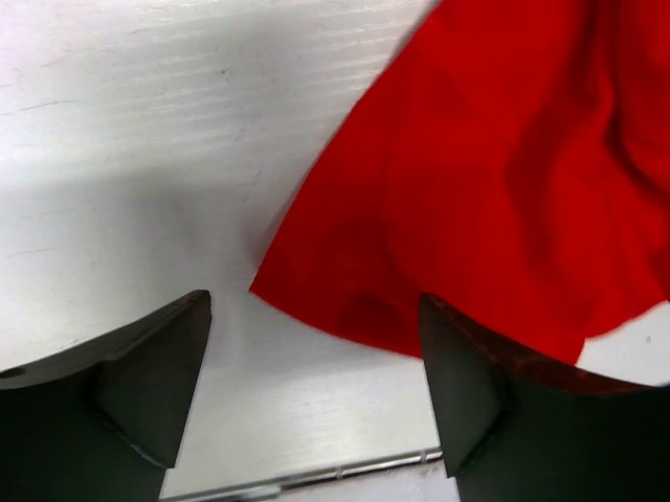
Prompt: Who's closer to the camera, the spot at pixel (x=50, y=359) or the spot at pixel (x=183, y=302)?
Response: spot at pixel (x=50, y=359)

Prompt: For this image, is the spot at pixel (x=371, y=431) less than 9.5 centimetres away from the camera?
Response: nope

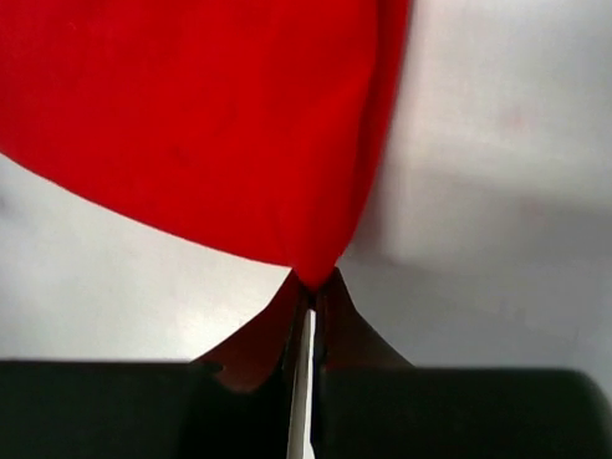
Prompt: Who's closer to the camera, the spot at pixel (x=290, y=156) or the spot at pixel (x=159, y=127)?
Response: spot at pixel (x=290, y=156)

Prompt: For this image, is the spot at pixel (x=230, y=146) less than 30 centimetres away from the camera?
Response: yep

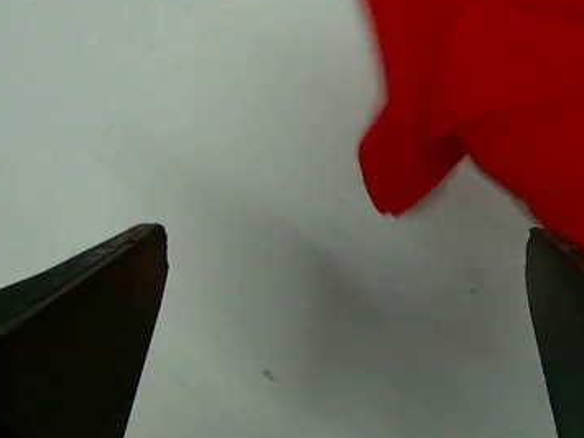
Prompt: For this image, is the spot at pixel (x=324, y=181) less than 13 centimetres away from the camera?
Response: nope

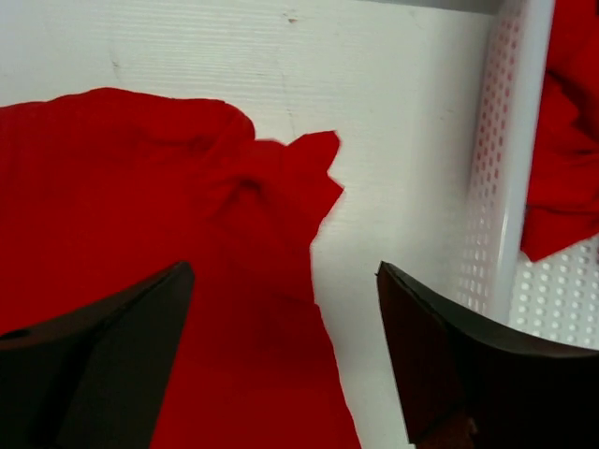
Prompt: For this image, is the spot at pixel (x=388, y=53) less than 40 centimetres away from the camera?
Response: yep

